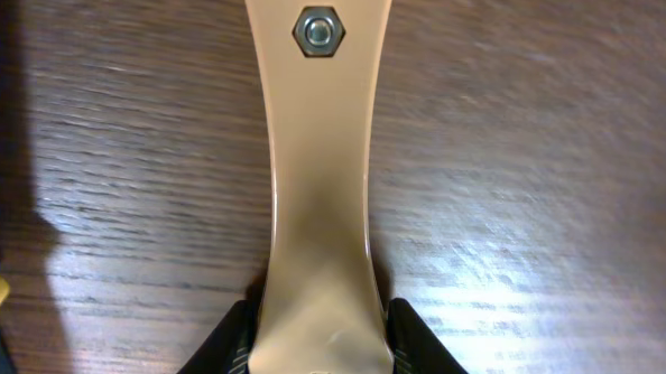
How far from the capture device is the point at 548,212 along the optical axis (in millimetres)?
91

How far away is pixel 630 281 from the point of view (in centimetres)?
10.2

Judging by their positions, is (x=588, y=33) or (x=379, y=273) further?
(x=379, y=273)

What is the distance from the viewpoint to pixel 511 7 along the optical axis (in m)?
0.071

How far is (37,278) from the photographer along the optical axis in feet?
0.297

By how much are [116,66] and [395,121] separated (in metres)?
0.058

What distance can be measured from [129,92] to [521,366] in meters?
0.133

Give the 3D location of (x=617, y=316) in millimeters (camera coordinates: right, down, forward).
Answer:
(84, 38, 107)

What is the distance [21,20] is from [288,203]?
62 mm

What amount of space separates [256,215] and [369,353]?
41mm

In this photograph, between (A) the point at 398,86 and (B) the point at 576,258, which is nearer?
(A) the point at 398,86

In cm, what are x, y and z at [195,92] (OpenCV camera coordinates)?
(-2.8, -2.0, 7.4)

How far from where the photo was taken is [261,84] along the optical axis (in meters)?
0.075

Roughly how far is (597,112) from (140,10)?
0.097m

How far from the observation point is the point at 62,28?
2.68 inches

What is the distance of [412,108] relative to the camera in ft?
0.257

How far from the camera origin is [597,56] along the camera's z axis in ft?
0.250

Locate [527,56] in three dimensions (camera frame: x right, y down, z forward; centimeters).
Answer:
(4.0, -2.7, 7.5)

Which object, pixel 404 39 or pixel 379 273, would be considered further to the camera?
pixel 379 273

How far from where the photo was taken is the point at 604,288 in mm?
103

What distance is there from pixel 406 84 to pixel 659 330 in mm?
111
